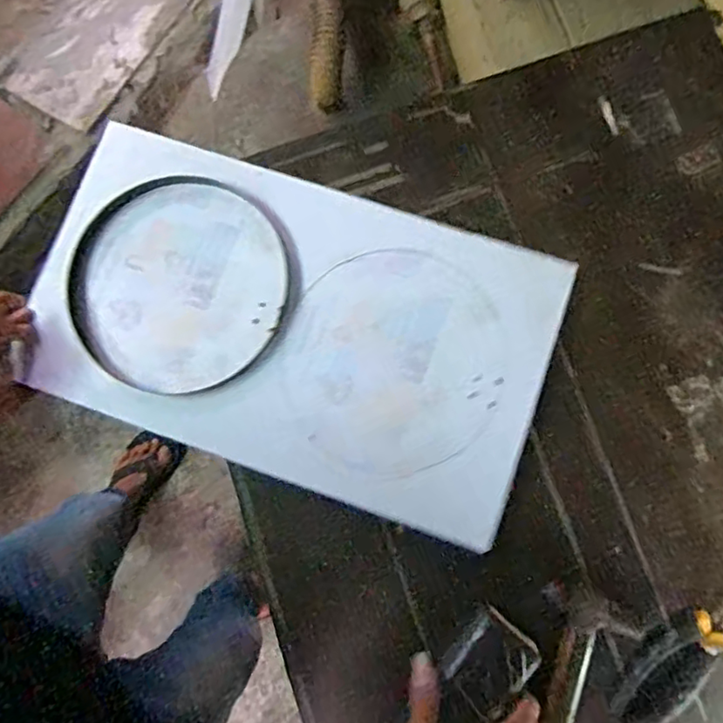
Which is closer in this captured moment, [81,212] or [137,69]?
[81,212]

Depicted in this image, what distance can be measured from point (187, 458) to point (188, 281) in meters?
0.860

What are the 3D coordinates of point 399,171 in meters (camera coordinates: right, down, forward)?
(0.036, -0.181, 0.590)

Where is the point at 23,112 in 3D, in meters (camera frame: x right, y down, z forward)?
(-0.735, -0.542, 1.374)

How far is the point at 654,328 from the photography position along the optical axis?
1.860ft

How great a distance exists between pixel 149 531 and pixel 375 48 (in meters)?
1.058

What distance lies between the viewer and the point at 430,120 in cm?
59.8

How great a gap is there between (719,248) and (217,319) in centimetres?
46.2

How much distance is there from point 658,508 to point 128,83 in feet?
4.442

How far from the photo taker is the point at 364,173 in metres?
0.595

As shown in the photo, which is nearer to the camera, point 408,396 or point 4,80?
point 408,396

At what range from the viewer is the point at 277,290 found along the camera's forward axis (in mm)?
570

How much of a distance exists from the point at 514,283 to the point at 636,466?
0.198 m

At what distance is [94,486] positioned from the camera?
1345mm

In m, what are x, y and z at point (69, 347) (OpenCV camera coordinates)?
(-0.269, -0.013, 0.580)

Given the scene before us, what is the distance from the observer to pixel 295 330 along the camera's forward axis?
0.559m

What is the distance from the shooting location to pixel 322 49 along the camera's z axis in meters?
1.025

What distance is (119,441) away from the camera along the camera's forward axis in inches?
54.56

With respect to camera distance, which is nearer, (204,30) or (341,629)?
(341,629)

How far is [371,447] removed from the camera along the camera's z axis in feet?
1.772

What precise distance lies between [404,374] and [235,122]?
713mm
